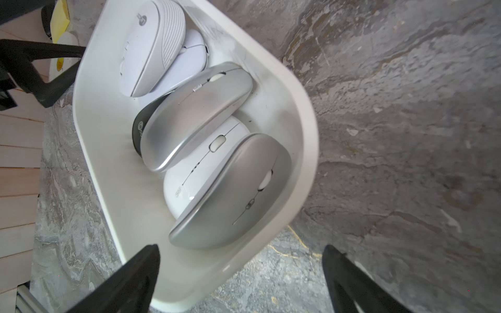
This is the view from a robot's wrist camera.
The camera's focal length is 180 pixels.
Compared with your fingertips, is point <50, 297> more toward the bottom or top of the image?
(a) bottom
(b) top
a
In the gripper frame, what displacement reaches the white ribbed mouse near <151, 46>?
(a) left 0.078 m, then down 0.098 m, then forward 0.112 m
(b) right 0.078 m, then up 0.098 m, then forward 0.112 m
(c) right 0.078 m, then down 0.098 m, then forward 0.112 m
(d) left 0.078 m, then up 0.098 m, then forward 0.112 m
d
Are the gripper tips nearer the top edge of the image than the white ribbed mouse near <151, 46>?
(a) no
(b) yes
a
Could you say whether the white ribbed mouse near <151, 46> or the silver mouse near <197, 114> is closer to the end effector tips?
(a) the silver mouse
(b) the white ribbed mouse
a
